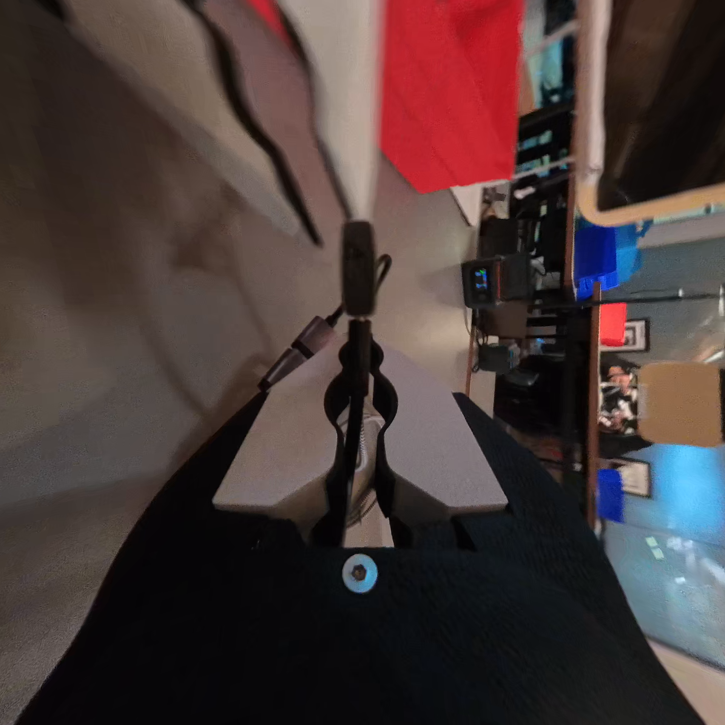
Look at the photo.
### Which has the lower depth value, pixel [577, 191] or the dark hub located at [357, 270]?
It's the dark hub located at [357, 270].

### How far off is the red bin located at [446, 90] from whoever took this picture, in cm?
That's 21.5 centimetres.

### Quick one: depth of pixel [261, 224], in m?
Roughly 0.203 metres from the viewpoint.

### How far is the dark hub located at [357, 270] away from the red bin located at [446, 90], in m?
Looks like 0.222 metres.

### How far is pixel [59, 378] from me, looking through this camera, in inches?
It's 5.1 inches away.

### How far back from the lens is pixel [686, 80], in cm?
Roughly 63.4 centimetres from the viewpoint.

